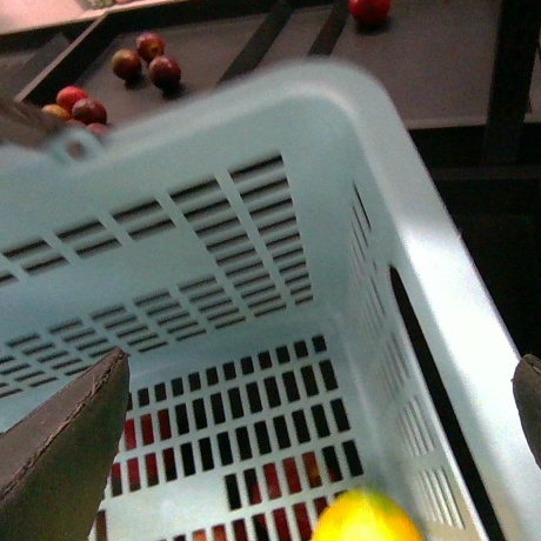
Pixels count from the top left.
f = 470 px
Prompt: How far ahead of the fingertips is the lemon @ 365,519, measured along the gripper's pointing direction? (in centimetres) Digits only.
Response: 7.8

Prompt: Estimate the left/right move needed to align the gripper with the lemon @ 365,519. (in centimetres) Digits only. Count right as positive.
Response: 3.8

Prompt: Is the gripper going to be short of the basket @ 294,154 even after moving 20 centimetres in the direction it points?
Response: No

